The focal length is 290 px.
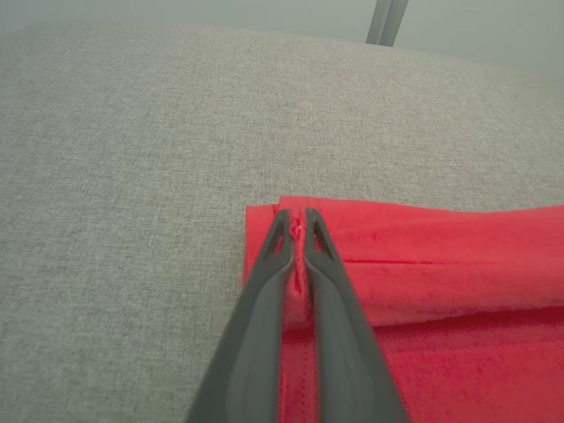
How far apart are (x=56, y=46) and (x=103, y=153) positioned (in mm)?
175

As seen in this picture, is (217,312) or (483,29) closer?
(217,312)

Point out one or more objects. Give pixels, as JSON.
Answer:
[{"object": "long red cloth garment", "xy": [500, 253]}]

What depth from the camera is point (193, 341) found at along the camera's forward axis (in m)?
0.114

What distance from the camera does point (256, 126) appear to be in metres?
0.192

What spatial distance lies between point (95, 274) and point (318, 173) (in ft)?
0.403

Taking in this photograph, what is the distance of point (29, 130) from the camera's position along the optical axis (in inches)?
6.79

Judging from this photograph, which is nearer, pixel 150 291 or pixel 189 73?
pixel 150 291

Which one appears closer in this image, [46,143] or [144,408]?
[144,408]

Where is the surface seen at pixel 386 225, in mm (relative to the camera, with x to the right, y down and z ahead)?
(51, 7, 139)

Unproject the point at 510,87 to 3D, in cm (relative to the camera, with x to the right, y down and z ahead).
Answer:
(23.3, -12.6, 27.6)

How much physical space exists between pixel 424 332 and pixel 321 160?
0.352 feet

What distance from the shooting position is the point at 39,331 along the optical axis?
110 mm

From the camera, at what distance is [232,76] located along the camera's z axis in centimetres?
23.3

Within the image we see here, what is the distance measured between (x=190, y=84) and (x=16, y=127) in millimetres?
114

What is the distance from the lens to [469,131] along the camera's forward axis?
0.700 ft

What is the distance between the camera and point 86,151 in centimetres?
16.5

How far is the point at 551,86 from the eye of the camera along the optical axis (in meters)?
0.295
